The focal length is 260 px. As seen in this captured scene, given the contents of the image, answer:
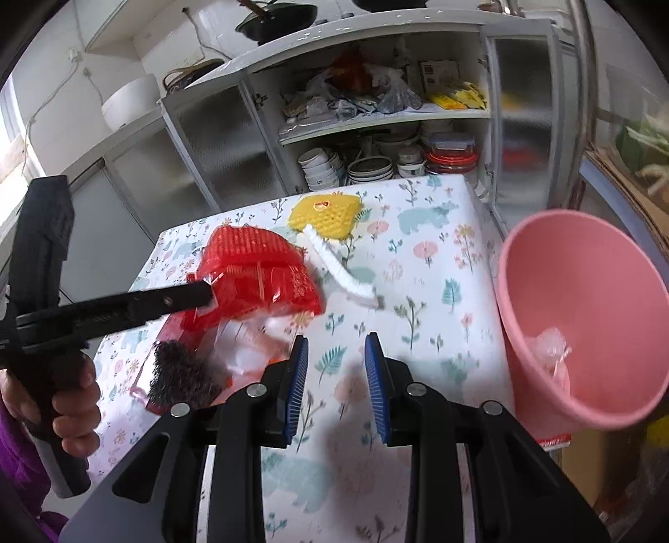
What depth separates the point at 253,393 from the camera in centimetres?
7.5

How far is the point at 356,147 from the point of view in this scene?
119.7 cm

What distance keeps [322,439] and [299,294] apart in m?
0.112

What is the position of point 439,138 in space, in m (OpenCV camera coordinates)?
(0.398, -0.527, 0.839)

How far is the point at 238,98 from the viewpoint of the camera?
623mm

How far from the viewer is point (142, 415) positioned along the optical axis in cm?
17.8

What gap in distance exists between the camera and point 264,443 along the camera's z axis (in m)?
0.065

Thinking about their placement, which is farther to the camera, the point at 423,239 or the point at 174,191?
the point at 174,191

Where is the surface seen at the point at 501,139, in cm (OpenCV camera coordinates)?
(52.0, -42.7, 60.6)

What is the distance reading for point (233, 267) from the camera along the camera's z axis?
0.604 feet

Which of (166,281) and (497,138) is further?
(497,138)

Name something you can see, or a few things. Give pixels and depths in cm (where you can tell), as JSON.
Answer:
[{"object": "clear wrapper", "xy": [548, 346]}, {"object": "pink trash bin", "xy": [581, 317]}, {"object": "white brush", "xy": [338, 267], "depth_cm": 20.5}, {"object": "open cupboard", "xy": [376, 138], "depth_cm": 111.6}]

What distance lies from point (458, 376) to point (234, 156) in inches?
28.70

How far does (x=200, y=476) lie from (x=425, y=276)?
205mm

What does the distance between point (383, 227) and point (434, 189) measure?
0.082 metres

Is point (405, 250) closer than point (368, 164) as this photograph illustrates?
Yes

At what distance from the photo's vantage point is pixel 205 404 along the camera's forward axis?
0.540 ft

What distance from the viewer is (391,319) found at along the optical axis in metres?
0.193
